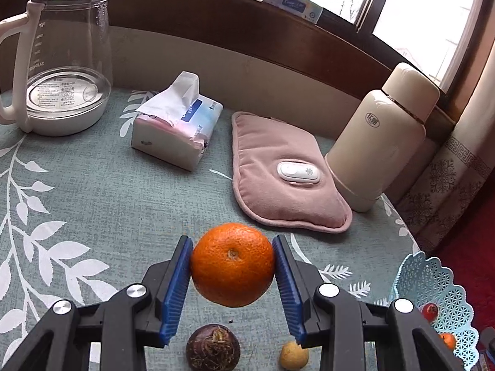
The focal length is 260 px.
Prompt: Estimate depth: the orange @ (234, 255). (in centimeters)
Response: 10.2

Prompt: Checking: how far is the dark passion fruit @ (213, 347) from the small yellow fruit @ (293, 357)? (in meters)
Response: 0.069

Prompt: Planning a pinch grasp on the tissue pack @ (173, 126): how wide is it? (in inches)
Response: 3.8

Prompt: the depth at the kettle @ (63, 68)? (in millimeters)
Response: 261

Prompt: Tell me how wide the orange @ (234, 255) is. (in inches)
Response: 1.4

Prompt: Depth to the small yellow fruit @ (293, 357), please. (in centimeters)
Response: 16.7

